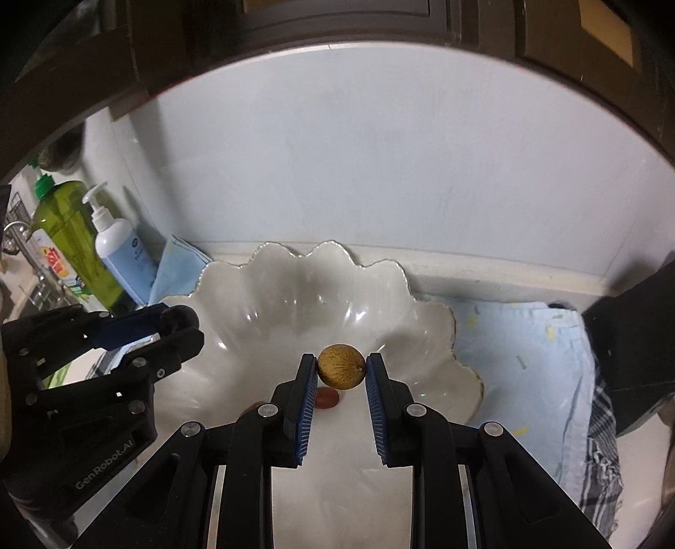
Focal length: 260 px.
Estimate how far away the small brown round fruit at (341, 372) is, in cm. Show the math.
True size ≈ 2.1 cm
Edges: (341, 344), (341, 389)
Apparent size = 389 - 344 = 45 px
Depth = focal length · true size / apparent size = 260 · 2.1 / 45 = 12.1 cm
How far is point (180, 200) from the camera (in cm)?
23.9
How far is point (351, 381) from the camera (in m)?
0.112
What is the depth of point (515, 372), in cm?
20.2
